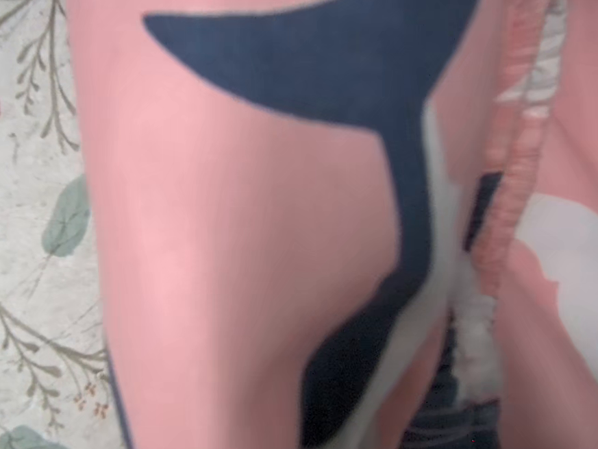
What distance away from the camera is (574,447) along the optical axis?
0.452 feet

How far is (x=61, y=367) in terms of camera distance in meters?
0.120

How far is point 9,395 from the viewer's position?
11.5 centimetres

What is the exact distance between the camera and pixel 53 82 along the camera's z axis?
0.128 metres

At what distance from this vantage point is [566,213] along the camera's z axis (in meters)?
0.141

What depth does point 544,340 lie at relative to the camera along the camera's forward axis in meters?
0.139

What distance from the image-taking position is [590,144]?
141 mm

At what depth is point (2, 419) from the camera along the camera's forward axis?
114 mm
